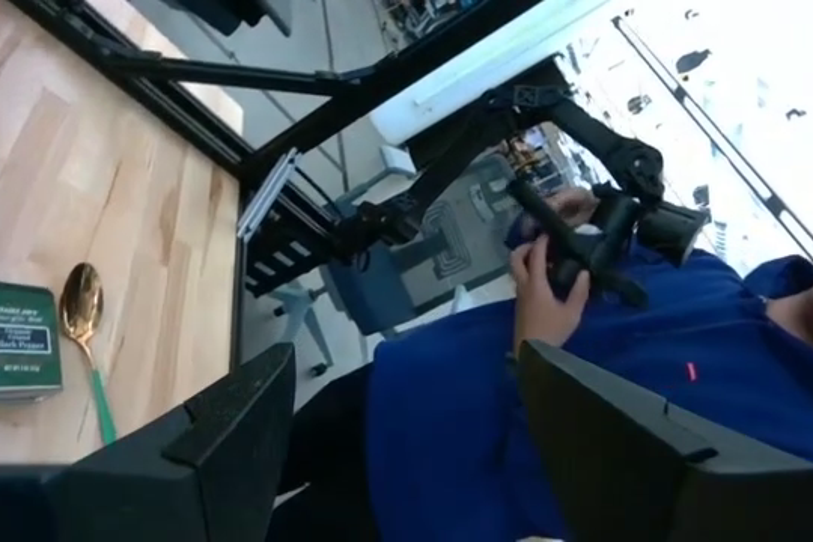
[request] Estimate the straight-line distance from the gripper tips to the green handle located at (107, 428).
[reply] 15.2 in
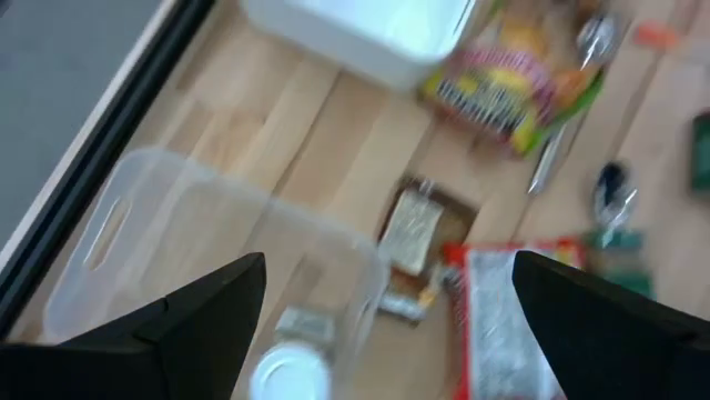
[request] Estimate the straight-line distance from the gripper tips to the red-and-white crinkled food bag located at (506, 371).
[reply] 9.2 in
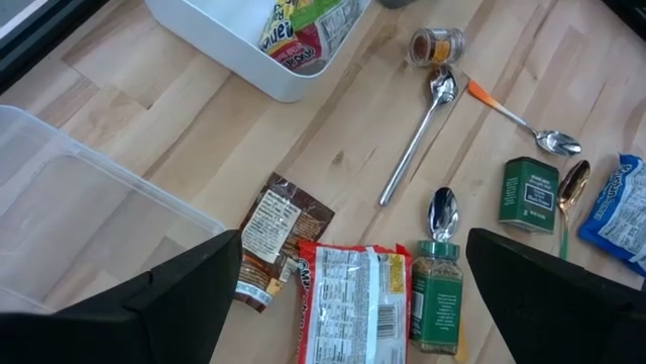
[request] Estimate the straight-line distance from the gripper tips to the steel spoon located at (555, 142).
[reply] 17.1 in
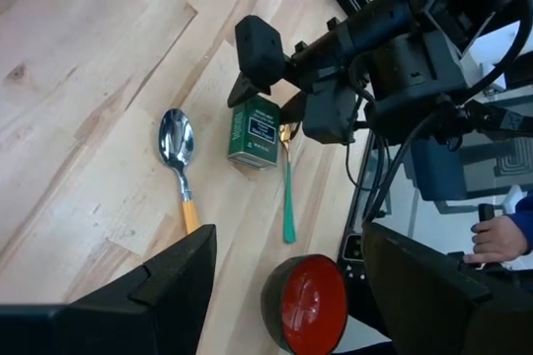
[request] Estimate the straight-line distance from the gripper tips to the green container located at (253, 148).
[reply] 10.8 in
